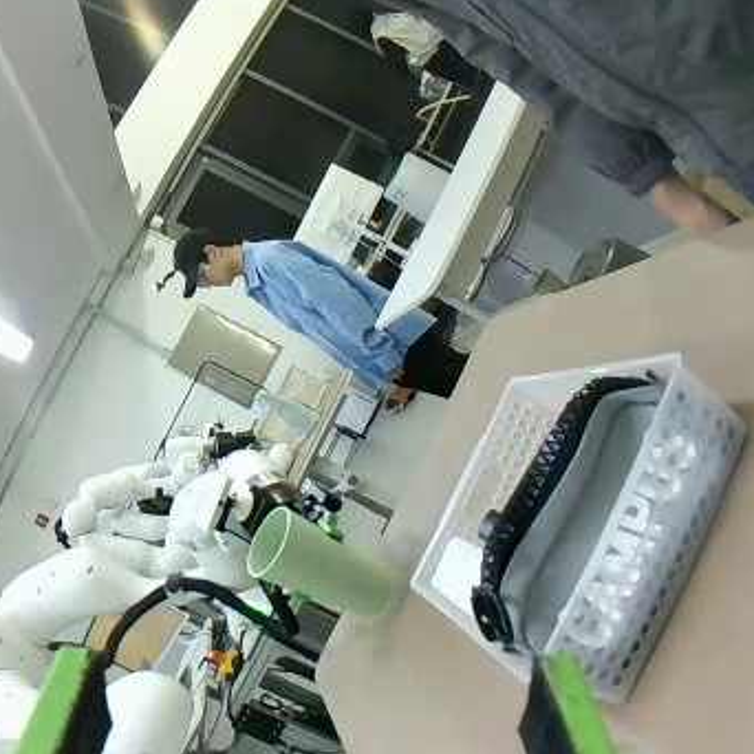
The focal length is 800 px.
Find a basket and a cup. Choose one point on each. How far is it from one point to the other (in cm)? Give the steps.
Basket: pixel (627, 589), depth: about 43.0 cm
Cup: pixel (294, 556), depth: about 88.4 cm
Gap across the image: about 19.0 cm
Depth gap = 88.4 - 43.0 = 45.4 cm
Distance = sqrt(gap across the image^2 + depth gap^2) = sqrt(19.0^2 + 45.4^2) = 49.2 cm
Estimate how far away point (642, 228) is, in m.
2.504
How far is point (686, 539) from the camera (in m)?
0.432
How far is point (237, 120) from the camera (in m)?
5.112
